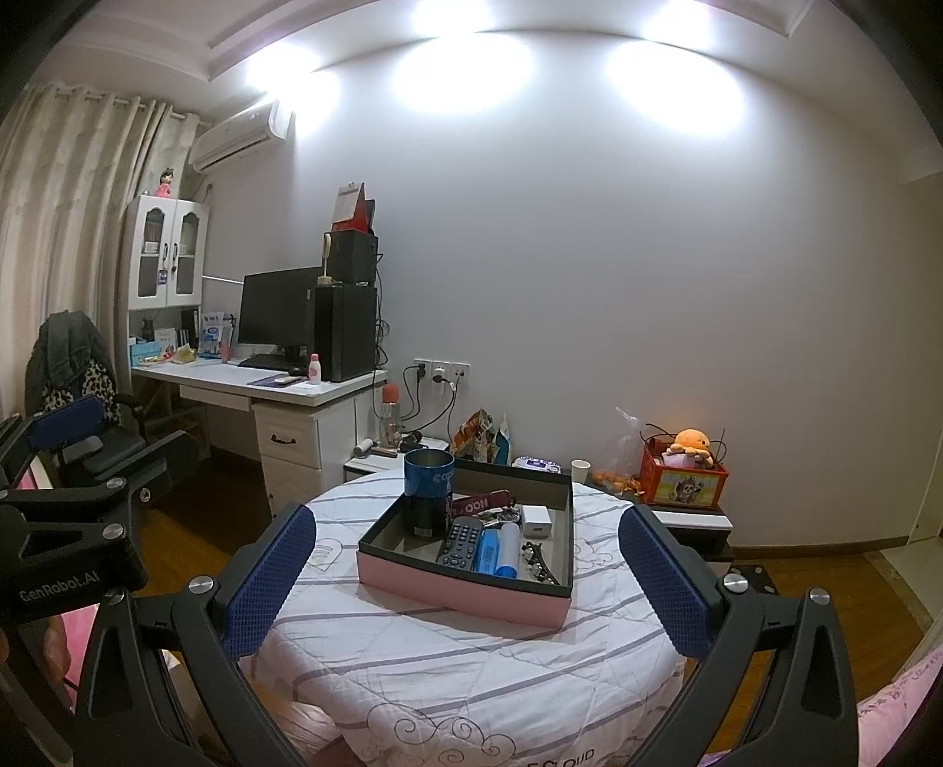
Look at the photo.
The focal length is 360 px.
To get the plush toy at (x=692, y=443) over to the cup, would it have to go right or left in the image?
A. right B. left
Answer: B
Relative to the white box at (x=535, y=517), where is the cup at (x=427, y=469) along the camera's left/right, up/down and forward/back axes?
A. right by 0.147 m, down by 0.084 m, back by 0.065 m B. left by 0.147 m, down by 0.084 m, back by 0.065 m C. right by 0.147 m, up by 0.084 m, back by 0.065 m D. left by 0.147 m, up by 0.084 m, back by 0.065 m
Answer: D
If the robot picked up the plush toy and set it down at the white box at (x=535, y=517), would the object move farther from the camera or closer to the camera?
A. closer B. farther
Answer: A
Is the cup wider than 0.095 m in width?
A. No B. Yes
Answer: A
